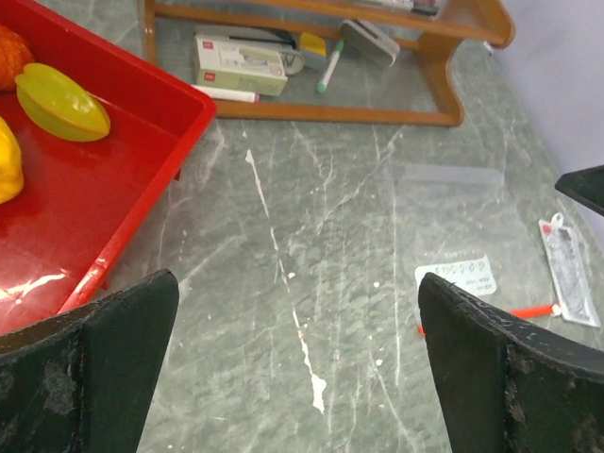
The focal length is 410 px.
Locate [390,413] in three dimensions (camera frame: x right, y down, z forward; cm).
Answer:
(9.7, 20.6, 44.3)

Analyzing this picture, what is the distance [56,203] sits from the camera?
0.415 meters

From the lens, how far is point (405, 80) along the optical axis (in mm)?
712

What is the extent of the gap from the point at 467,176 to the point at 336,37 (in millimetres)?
313

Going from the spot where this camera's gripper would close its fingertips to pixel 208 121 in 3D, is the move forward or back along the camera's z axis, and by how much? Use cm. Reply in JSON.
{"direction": "forward", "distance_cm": 28.2}

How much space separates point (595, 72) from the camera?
0.730 meters

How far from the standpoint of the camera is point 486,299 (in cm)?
56.2

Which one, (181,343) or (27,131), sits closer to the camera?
(181,343)

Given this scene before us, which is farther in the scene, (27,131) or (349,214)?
(349,214)

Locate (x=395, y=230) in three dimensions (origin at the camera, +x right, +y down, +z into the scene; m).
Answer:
(0.130, 0.006, 0.559)

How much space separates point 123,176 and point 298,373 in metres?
0.286

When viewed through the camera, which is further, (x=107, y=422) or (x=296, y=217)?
(x=296, y=217)

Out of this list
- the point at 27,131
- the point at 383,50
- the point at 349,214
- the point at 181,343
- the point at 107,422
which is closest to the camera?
the point at 107,422

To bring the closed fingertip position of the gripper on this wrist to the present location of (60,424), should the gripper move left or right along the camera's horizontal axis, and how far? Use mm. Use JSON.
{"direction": "left", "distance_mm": 46}

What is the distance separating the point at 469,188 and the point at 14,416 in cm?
67.2

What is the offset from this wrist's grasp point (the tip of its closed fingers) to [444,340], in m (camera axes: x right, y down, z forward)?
(0.044, 0.015, -0.032)

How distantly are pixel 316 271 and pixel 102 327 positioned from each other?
39.9 centimetres

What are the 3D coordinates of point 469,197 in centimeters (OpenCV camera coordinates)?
(26.7, -4.6, 64.1)

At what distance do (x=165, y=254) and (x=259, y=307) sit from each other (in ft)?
0.376

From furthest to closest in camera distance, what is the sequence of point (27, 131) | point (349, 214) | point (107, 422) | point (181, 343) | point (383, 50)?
1. point (383, 50)
2. point (349, 214)
3. point (27, 131)
4. point (181, 343)
5. point (107, 422)

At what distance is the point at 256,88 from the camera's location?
535mm

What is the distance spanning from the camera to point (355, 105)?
0.640m

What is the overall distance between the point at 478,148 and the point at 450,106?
9.0 cm

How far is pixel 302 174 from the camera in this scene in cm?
54.6

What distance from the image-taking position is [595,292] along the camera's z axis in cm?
65.0

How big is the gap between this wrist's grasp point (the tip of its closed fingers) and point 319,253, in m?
0.353

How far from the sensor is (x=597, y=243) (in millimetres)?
710
